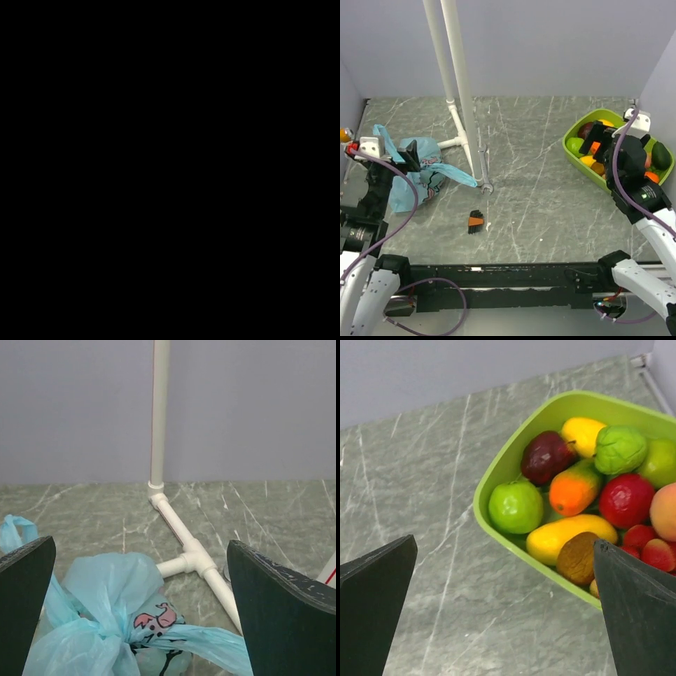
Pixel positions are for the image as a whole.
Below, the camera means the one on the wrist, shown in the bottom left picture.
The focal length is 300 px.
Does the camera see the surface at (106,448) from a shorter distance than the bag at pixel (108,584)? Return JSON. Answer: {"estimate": false}
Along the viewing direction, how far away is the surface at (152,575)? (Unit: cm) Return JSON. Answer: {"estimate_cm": 37.8}
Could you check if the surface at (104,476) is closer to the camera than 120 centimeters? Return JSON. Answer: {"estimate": true}
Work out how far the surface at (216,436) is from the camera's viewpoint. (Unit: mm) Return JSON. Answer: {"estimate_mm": 659}
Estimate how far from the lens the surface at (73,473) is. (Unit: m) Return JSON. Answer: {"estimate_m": 0.669}
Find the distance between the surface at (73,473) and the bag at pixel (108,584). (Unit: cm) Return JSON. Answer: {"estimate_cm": 41.0}
